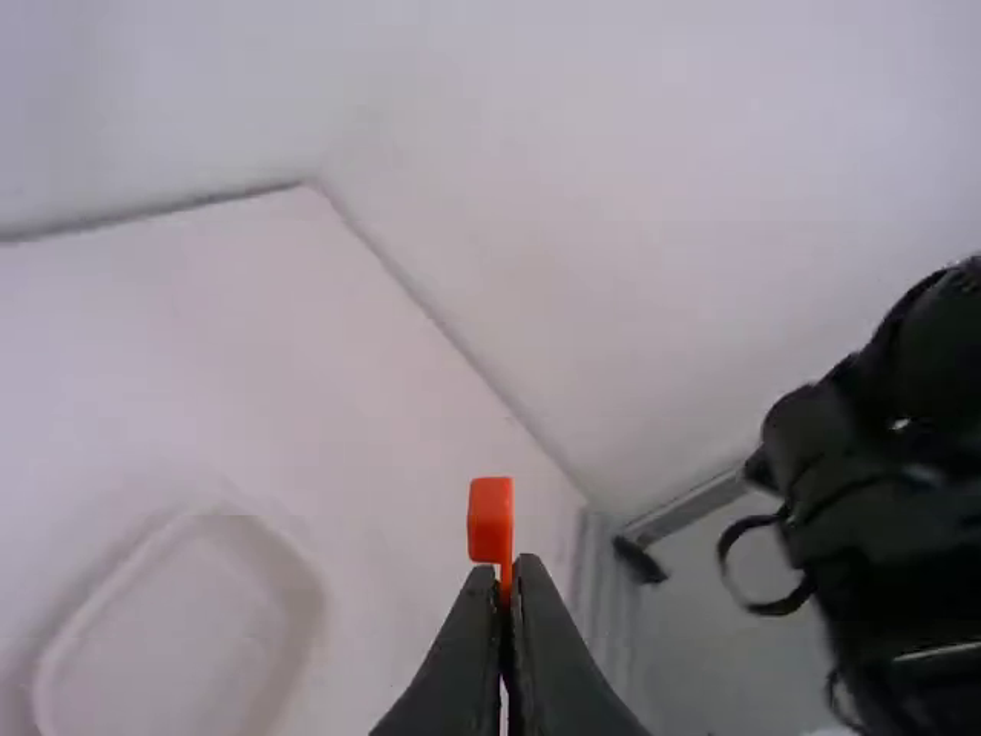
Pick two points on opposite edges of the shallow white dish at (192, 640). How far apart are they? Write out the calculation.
Actual size ≈ 16.7 cm
Edges: (68, 619), (322, 619)
Apparent size = 322 − 68 = 254 px
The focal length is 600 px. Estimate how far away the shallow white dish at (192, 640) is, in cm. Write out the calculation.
Depth = focal length × actual size ÷ apparent size = 600 × 16.7 ÷ 254 = 39.4 cm
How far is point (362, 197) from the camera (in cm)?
93.8
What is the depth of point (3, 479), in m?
0.38
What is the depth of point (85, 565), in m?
0.39
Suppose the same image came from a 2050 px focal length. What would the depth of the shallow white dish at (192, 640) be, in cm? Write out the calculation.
Depth = focal length × actual size ÷ apparent size = 2050 × 16.7 ÷ 254 = 134.8 cm
